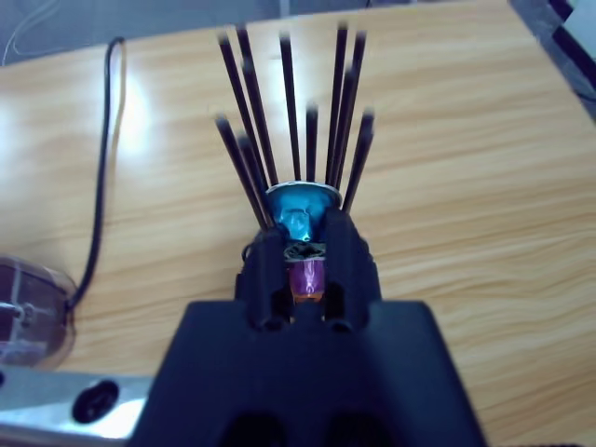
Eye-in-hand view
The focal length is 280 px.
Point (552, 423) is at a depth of 8.8 in.
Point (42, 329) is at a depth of 8.3 in.
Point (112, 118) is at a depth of 12.8 in.
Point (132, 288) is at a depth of 10.2 in.
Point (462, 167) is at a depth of 12.2 in.
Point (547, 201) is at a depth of 11.7 in.
